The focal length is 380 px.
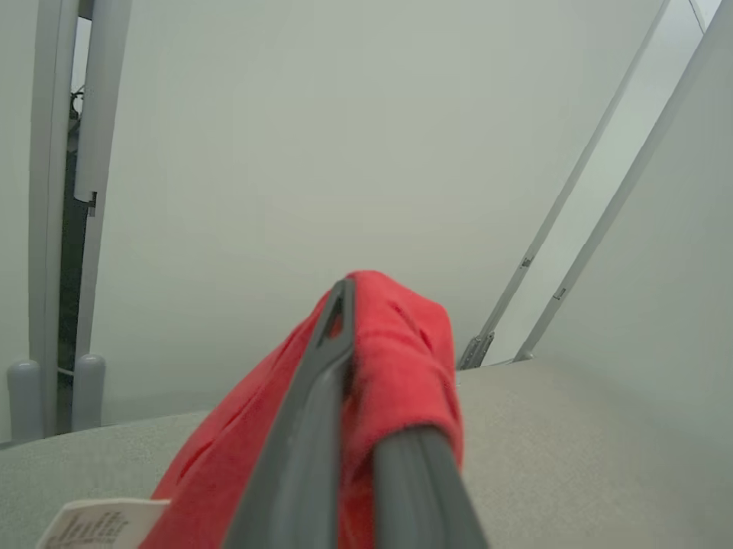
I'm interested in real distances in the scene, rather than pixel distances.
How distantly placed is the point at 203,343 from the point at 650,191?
1066 mm

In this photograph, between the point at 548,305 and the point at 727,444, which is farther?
the point at 548,305

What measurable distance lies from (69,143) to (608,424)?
91.1cm

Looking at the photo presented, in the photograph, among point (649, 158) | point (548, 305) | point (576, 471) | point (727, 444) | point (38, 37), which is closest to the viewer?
point (38, 37)

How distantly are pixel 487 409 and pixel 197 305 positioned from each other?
0.48 metres

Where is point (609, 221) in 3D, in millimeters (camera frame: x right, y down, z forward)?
(634, -139, 974)

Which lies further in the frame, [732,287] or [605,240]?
[605,240]

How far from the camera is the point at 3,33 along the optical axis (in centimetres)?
32.8

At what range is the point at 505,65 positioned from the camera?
2.234ft

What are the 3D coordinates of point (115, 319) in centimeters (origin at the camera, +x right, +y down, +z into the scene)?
(-37.3, 6.8, 53.8)

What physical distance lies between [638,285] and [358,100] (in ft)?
2.70

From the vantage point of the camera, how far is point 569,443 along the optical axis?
0.56 metres

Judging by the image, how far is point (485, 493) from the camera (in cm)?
41.2

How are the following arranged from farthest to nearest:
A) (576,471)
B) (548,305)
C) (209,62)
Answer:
(548,305)
(576,471)
(209,62)

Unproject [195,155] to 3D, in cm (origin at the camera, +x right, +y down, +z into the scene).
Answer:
(-22.6, -15.7, 48.1)

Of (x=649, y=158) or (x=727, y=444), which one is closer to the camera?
(x=727, y=444)

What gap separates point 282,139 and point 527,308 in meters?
0.92

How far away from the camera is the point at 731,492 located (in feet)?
2.06

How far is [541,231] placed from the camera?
108.1 centimetres

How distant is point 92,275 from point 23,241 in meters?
0.09

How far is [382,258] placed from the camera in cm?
78.0

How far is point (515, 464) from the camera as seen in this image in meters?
0.47

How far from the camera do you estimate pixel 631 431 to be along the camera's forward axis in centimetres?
66.9
